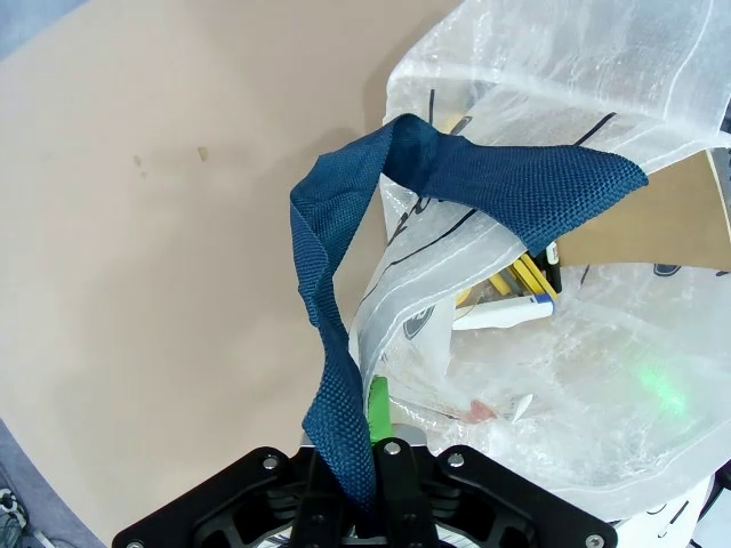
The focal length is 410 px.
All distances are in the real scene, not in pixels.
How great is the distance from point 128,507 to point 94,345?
164 millimetres

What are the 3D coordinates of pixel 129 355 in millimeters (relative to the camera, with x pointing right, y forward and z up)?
(-183, 270, -45)

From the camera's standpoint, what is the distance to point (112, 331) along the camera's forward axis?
26.2 centimetres

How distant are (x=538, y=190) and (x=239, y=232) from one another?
0.710 feet

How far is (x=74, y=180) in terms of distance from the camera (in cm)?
22.8

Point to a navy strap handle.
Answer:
(344, 344)

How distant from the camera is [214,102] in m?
0.24

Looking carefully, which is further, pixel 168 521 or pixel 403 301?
pixel 403 301

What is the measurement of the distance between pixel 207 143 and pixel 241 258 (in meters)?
0.08

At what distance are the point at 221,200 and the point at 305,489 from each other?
220mm

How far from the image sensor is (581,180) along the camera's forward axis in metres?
0.10

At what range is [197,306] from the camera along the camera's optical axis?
0.28 m

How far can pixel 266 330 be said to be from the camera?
29.2cm

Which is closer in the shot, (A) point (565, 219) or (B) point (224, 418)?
(A) point (565, 219)

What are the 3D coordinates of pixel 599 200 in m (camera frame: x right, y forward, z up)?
(0.058, 0.094, 0.025)

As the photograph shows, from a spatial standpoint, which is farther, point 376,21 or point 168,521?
point 376,21

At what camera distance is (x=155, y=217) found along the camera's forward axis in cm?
25.2

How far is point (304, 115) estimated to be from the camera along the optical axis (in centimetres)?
25.8
